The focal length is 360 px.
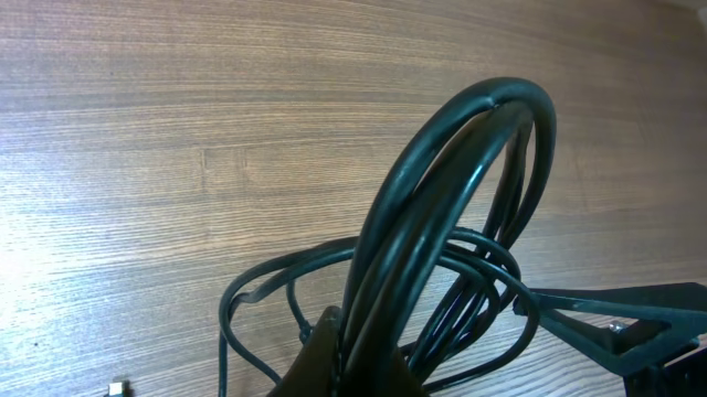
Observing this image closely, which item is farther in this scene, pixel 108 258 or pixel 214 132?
pixel 214 132

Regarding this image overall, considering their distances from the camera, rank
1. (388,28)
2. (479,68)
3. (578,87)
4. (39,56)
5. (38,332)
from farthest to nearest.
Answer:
1. (578,87)
2. (479,68)
3. (388,28)
4. (39,56)
5. (38,332)

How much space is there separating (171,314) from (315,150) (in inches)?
7.74

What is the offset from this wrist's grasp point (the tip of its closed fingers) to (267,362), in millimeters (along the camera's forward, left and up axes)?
(209, 73, -106)

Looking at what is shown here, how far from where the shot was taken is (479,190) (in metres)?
0.428

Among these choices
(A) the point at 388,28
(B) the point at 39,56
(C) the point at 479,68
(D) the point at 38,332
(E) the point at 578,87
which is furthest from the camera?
(E) the point at 578,87

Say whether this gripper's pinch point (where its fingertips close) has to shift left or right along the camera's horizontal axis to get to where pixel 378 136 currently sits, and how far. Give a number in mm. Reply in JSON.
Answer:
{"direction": "right", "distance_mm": 28}

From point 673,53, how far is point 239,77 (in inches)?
30.56

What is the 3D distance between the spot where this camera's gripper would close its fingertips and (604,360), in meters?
0.172

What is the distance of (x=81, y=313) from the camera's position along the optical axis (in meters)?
0.270

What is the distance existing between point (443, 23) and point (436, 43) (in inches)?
1.44

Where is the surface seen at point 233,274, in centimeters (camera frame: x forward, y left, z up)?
(31.3, 10.5, -6.5)

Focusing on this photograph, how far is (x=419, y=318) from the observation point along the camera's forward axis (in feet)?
1.188

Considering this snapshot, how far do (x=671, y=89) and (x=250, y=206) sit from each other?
73.9 cm

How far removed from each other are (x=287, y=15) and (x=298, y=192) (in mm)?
203

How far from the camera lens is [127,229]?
0.294 metres

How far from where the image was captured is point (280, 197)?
0.343 metres

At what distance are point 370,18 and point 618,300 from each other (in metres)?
0.394

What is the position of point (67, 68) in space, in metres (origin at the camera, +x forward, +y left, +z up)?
(0.308, 0.249, 0.114)

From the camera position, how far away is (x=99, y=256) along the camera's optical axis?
0.283 m

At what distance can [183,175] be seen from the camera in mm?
319

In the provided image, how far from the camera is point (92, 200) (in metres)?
0.290

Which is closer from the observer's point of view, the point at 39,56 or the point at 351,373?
the point at 351,373

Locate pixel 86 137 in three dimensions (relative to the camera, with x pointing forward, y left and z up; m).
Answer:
(0.300, 0.226, 0.053)

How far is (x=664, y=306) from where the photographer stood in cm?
15.7

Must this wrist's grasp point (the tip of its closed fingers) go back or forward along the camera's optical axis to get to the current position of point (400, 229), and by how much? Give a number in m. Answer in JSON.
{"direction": "back", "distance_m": 0.021}
